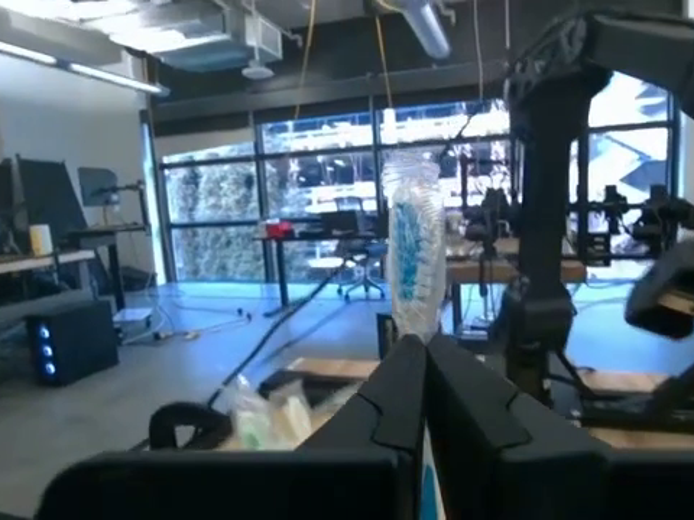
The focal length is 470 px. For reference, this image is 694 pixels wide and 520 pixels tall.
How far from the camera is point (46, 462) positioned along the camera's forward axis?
7.457 feet

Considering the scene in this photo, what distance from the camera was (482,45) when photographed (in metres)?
4.207

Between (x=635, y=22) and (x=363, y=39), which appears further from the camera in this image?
(x=363, y=39)

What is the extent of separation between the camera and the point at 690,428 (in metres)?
0.496

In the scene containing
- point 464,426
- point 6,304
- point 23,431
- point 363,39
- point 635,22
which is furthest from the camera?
point 363,39

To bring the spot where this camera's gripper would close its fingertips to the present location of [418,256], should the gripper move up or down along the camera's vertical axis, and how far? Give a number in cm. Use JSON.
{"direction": "up", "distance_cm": 2.1}

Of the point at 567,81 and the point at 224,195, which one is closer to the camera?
the point at 567,81

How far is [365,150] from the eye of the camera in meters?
4.740

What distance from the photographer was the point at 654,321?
20.4cm

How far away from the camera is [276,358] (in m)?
3.363

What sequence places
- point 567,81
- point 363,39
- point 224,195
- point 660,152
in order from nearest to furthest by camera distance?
point 567,81, point 660,152, point 363,39, point 224,195

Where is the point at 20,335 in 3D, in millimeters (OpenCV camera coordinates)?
(-2424, 568, 3655)

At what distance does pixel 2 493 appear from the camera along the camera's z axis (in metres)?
2.060

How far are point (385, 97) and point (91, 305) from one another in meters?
3.142

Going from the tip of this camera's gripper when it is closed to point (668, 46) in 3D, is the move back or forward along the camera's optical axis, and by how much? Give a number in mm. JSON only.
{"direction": "forward", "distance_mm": 191}

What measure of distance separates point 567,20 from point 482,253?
5.000 feet

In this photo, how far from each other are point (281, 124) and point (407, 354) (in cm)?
516.1

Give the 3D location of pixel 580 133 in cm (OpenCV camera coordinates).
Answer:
(24.7, -13.4, 47.7)

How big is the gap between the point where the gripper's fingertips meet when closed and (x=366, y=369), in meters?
0.669

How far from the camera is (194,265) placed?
5476 mm

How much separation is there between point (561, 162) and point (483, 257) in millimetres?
1381

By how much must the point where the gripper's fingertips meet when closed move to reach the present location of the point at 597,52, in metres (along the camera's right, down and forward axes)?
(0.187, -0.191, 0.260)

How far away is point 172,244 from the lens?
5.506 m

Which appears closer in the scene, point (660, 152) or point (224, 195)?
point (660, 152)

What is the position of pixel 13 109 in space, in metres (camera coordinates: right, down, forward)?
(-2.898, -1.319, 4.299)

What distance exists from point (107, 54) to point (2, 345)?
298.5cm

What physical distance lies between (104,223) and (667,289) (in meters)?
4.862
